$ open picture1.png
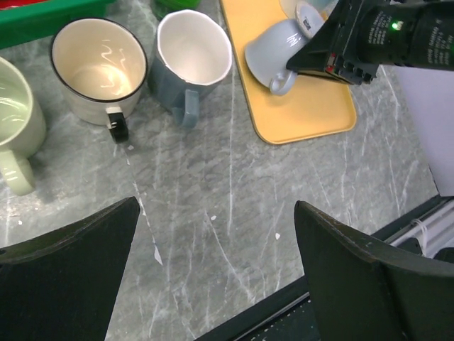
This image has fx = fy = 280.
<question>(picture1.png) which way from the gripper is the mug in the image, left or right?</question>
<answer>Left</answer>
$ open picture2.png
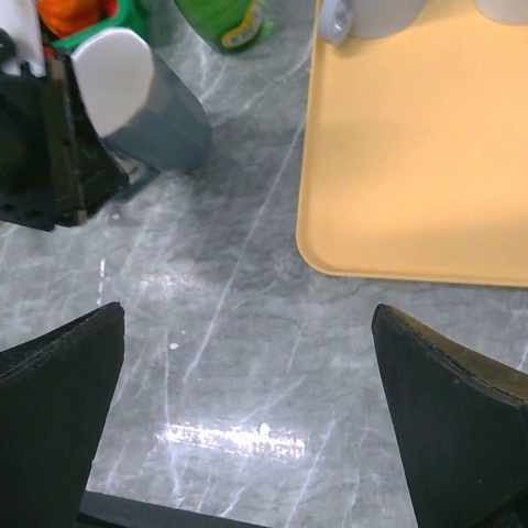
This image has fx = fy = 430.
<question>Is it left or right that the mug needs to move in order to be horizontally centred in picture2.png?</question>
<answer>Left</answer>
